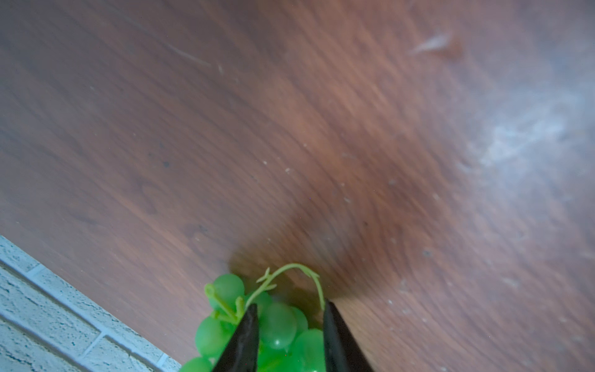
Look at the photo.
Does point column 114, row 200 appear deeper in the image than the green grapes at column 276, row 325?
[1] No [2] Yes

[2] Yes

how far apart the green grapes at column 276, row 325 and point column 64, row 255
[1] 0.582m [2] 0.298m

[2] 0.298m

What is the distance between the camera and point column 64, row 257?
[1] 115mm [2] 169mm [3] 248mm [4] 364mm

[3] 248mm

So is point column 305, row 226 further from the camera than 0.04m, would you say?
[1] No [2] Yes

[2] Yes

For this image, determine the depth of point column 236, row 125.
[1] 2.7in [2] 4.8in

[1] 2.7in

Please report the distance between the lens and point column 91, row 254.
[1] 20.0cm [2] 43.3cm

[1] 20.0cm

